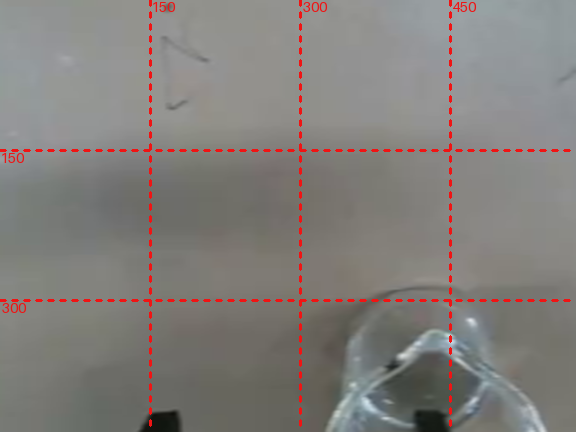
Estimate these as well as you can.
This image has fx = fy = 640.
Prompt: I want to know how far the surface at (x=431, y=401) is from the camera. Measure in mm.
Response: 199mm.

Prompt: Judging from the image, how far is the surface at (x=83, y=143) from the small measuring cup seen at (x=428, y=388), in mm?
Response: 131mm.

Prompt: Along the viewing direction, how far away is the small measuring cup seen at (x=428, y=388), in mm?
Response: 198mm.

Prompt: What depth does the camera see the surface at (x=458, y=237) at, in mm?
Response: 190mm.

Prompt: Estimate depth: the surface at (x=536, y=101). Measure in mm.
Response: 180mm.

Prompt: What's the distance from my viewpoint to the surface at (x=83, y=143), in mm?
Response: 201mm.

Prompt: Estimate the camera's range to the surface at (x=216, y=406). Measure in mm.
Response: 212mm.

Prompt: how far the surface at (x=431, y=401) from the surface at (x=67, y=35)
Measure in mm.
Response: 158mm.

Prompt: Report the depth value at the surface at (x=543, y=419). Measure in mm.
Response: 197mm.

